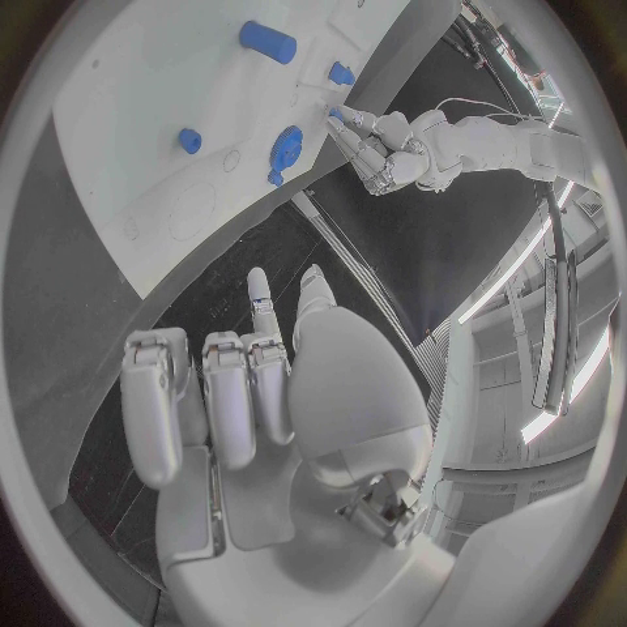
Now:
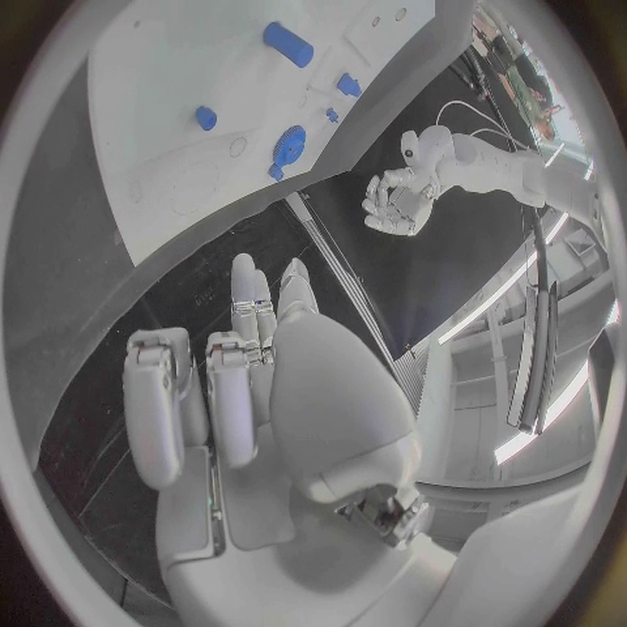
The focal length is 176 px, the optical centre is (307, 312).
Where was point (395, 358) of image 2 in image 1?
[415, 344]
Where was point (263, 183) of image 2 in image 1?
[263, 191]
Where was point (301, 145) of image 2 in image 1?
[298, 146]
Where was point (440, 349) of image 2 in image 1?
[461, 329]
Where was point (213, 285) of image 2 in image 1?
[227, 296]
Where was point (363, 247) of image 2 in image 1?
[374, 236]
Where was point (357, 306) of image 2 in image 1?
[373, 296]
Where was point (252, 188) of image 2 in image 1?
[253, 198]
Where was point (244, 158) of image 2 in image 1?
[240, 171]
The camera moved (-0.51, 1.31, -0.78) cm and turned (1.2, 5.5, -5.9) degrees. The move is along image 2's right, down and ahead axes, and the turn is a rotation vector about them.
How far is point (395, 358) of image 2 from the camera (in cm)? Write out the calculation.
Same point in image 1: (415, 344)
Lens distortion: too large to triangulate
Depth by eye ~ 124.0 cm
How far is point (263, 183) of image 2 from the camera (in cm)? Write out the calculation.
Same point in image 1: (263, 191)
Lens distortion: too large to triangulate
Depth by eye ~ 27.8 cm
